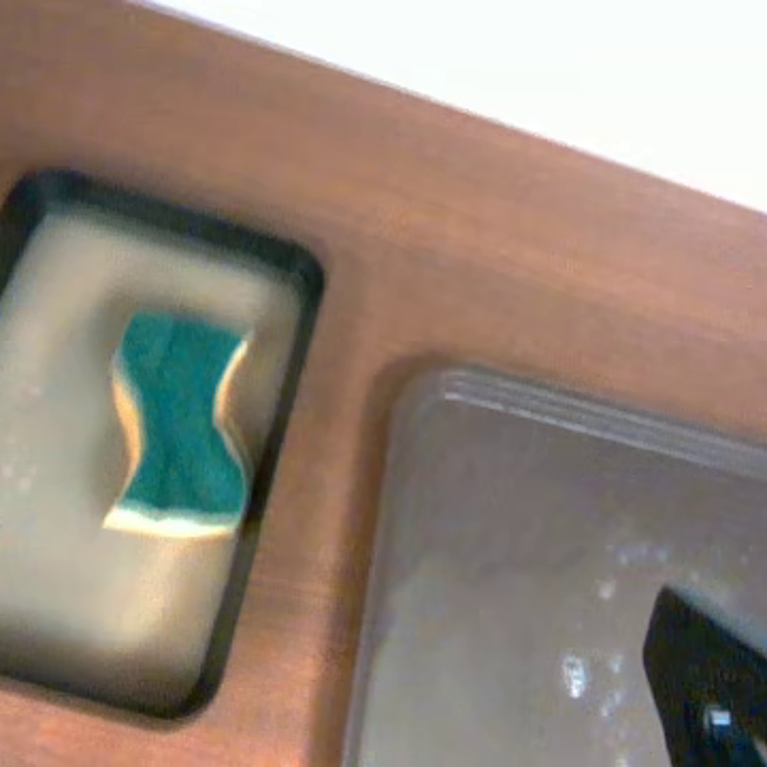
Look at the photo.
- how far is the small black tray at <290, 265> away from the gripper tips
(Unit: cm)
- Straight-line range from the fingertips to the small black tray at <290, 265>: 35 cm.
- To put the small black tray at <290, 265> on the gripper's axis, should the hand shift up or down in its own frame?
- For pointing at the small black tray at <290, 265>, the required vertical shift in the end effector's frame is down.
